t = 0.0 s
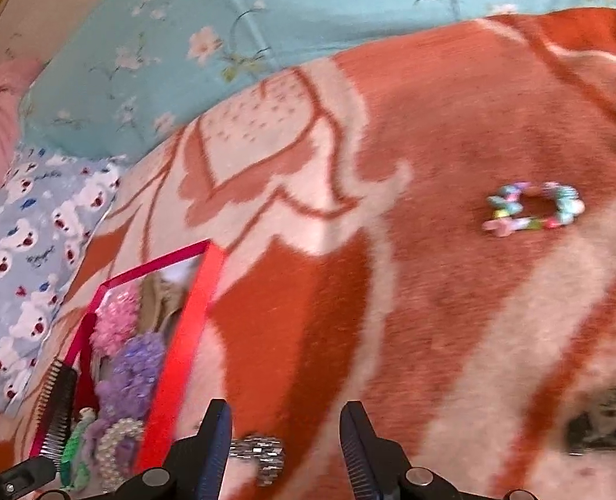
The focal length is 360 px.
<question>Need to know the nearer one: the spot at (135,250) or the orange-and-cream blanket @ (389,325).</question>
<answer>The orange-and-cream blanket @ (389,325)</answer>
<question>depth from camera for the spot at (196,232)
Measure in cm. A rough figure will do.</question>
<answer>44 cm</answer>
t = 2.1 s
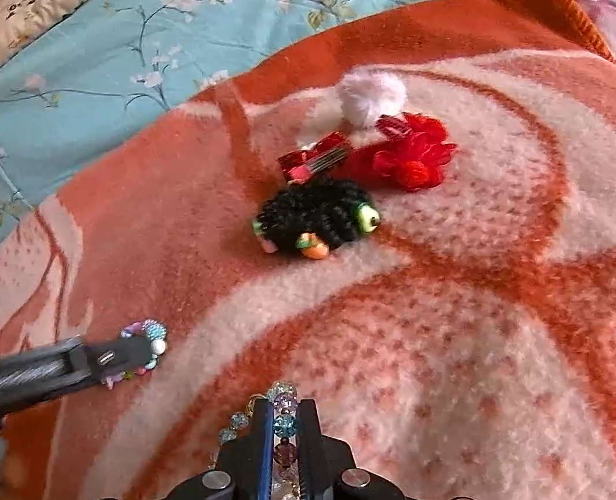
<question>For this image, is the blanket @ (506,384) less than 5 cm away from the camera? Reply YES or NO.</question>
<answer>NO</answer>
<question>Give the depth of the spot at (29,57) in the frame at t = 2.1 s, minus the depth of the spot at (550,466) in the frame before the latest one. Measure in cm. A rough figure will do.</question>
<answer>24 cm</answer>
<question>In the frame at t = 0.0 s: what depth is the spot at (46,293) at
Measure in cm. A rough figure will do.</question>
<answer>51 cm</answer>
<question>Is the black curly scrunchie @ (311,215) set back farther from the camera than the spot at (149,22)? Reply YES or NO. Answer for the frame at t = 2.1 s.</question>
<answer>NO</answer>
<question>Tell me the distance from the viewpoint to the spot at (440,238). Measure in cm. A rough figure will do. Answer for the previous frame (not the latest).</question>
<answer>25 cm</answer>
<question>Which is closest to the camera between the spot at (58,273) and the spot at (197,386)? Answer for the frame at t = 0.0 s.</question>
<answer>The spot at (197,386)</answer>
